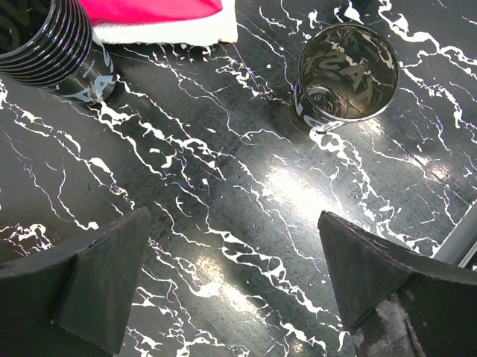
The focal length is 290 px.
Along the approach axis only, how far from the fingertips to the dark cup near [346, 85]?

About 21.4 cm, forward only.

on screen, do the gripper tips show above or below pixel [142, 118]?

In the photo, the gripper tips are below pixel [142, 118].

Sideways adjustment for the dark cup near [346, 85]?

Estimate: 12.2 cm right.

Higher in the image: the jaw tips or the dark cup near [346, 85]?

In the image, the dark cup near [346, 85] appears higher than the jaw tips.

